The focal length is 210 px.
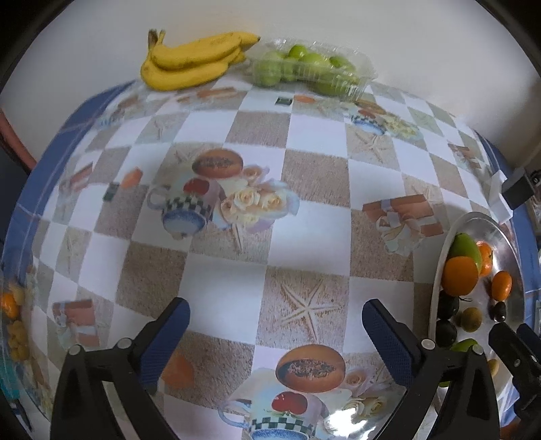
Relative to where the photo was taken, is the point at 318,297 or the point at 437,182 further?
the point at 437,182

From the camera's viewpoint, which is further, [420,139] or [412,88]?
[412,88]

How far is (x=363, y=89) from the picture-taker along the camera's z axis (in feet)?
0.75

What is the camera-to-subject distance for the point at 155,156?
201 millimetres

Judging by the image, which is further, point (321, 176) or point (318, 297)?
point (321, 176)

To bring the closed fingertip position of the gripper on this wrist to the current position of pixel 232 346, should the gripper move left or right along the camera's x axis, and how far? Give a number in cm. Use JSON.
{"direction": "left", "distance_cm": 3.1}

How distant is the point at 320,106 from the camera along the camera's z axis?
235 millimetres

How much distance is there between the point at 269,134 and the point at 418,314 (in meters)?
0.24

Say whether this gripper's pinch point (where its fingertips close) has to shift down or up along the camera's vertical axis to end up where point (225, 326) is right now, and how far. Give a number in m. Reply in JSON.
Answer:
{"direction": "down", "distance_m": 0.032}

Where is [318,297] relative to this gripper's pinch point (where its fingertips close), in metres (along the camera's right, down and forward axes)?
(0.034, 0.010, 0.022)

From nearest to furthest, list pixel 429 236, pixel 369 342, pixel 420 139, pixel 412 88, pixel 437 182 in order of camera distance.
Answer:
1. pixel 369 342
2. pixel 429 236
3. pixel 437 182
4. pixel 420 139
5. pixel 412 88

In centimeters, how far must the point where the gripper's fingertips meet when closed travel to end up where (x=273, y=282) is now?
2.6

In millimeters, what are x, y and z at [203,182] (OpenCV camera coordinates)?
(-69, -54, 187)

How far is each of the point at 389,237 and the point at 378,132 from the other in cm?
14.9

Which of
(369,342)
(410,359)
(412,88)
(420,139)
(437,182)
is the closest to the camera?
(410,359)

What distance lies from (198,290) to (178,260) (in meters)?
0.03

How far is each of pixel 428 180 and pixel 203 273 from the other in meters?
0.27

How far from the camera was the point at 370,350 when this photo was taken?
5.37 inches

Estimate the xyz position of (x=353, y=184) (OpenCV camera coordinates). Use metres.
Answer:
(0.078, -0.053, 0.190)

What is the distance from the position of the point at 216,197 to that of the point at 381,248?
15.5cm

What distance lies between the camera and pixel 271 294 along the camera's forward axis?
153 mm

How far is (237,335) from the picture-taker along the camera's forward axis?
14.1 centimetres

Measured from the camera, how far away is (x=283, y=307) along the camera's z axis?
15.0 centimetres

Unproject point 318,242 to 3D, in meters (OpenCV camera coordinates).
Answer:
(0.036, 0.004, 0.168)

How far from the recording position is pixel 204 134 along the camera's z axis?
0.21 metres

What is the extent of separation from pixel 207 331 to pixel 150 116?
0.989ft

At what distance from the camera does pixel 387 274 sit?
15.9 centimetres
